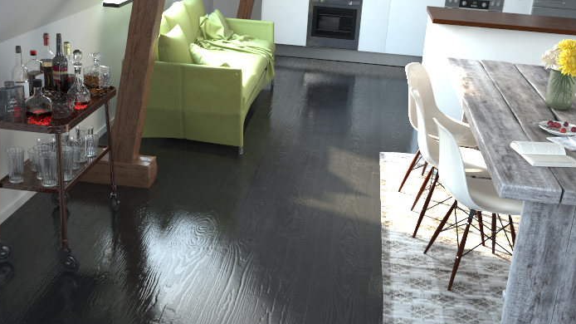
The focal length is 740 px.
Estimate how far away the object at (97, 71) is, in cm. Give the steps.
Edges: (96, 52), (96, 94)
Physical size: about 21.9 cm
Size in the image = 94 - 52 = 42 px
Depth = focal length * physical size / size in the image = 740 * 21.9 / 42 = 385.9 cm
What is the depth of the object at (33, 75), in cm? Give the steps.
Edges: (31, 50), (38, 89)
Physical size: about 19.5 cm
Size in the image = sqrt((38 - 31)^2 + (89 - 50)^2) = 40 px
Depth = focal length * physical size / size in the image = 740 * 19.5 / 40 = 360.8 cm
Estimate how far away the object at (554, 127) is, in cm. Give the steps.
Edges: (537, 125), (575, 129)
Physical size: about 18.2 cm
Size in the image = sqrt((575 - 537)^2 + (129 - 125)^2) = 38 px
Depth = focal length * physical size / size in the image = 740 * 18.2 / 38 = 354.4 cm
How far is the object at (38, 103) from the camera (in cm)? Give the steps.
Edges: (38, 86), (38, 124)
Physical size: about 17.1 cm
Size in the image = 124 - 86 = 38 px
Depth = focal length * physical size / size in the image = 740 * 17.1 / 38 = 333.0 cm
